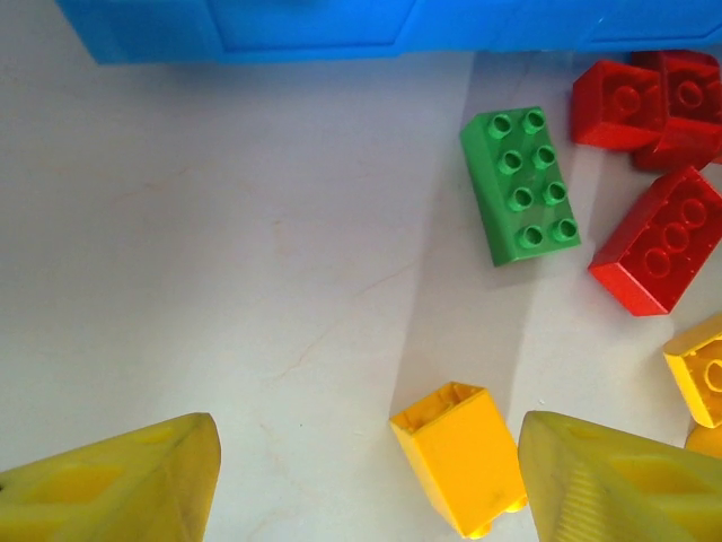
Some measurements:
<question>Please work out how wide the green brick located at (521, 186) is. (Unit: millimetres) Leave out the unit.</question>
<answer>36</answer>
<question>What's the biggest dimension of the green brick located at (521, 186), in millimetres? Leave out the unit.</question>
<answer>62</answer>
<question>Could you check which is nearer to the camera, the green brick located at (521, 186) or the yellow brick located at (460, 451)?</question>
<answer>yellow brick</answer>
